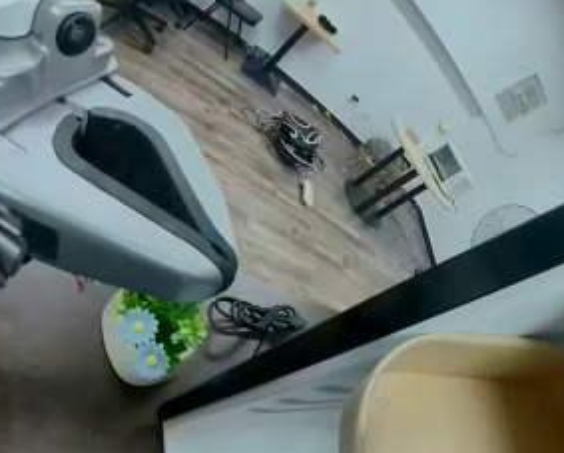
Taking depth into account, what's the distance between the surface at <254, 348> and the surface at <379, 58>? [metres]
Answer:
Close to 3.233m.
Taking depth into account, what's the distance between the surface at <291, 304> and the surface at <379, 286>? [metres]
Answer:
Close to 1.950m.
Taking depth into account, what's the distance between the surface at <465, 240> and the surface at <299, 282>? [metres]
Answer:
Close to 2.489m.
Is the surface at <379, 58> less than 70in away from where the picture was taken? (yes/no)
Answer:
no
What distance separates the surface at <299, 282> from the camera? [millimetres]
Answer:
Looks like 1793mm.
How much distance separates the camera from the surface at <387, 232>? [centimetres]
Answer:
Its depth is about 299.4cm.
